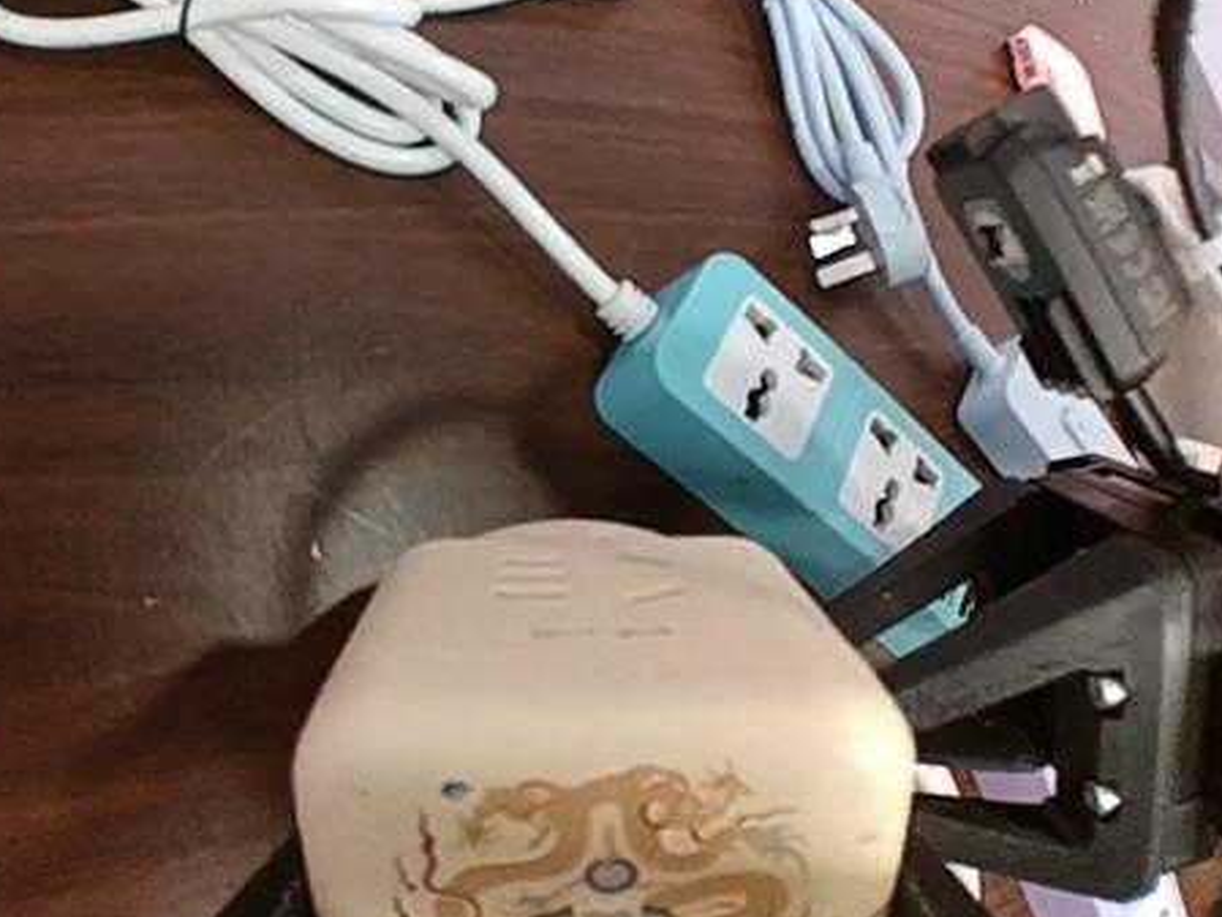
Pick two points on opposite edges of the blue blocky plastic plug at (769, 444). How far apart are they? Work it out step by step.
Real span ≈ 5.6 cm
Opposite edges: (713, 507), (848, 358)
Span in the image = √((848 - 713)² + (507 - 358)²) = 201 px
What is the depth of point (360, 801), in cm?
7.1
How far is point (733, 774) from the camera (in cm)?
7.2
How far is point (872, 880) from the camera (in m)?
0.074
